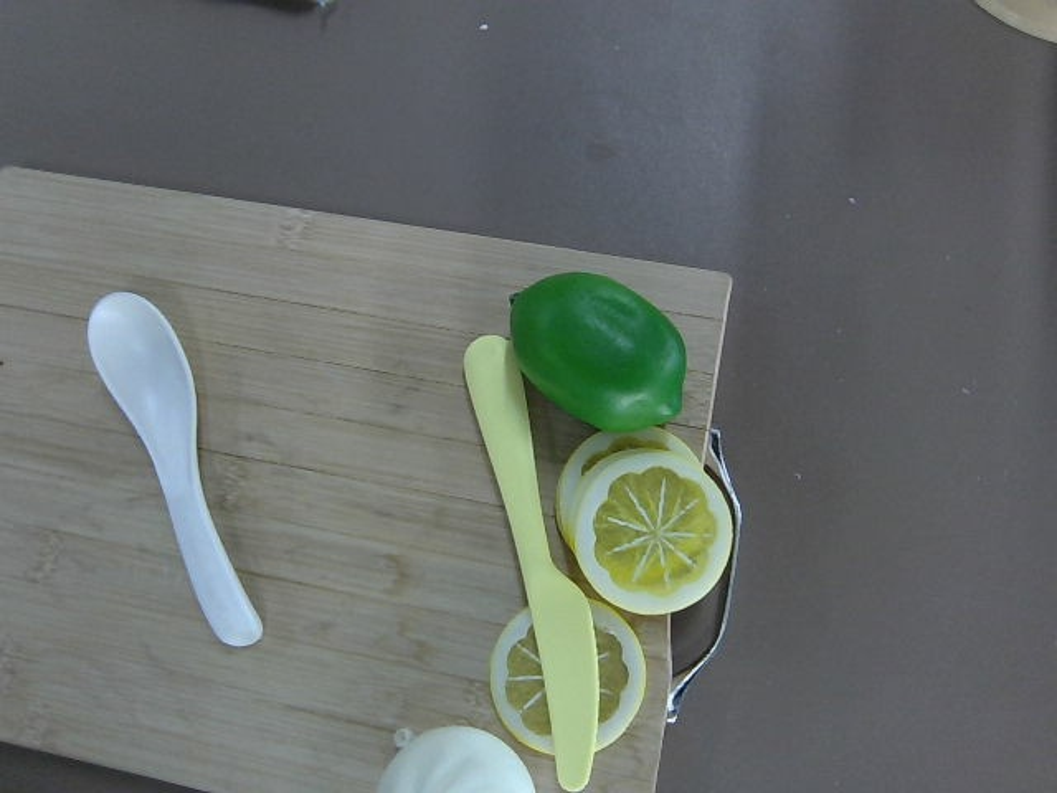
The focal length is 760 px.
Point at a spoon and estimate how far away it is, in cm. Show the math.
Position in the image: (134, 346)
Opposite edges: (111, 295), (260, 637)
Size in pixels = √((260 − 111)² + (637 − 295)²) = 373 px
Real size ≈ 14.9 cm
Depth = focal length × real size ÷ size in pixels = 760 × 14.9 ÷ 373 = 30.4 cm
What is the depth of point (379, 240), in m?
0.325
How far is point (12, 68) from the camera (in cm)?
36.7
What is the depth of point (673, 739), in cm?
29.9
